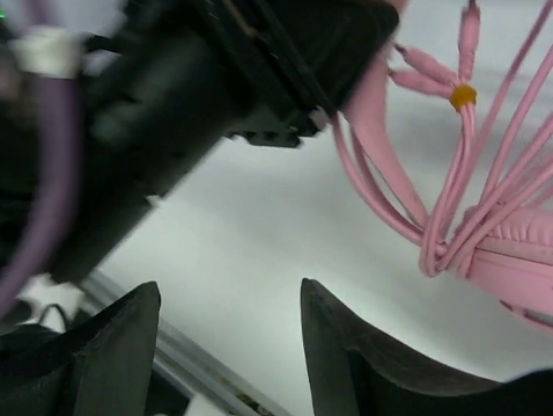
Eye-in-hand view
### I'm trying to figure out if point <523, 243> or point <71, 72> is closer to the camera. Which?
Point <71, 72> is closest.

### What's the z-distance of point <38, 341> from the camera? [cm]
35.8 centimeters or so.

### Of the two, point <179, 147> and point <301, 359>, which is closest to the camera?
Closer: point <179, 147>

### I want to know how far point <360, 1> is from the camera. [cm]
22.1 centimeters.

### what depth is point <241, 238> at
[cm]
It's about 42.5 centimeters away.

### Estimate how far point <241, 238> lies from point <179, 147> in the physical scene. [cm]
I'd say 25.5 centimeters.

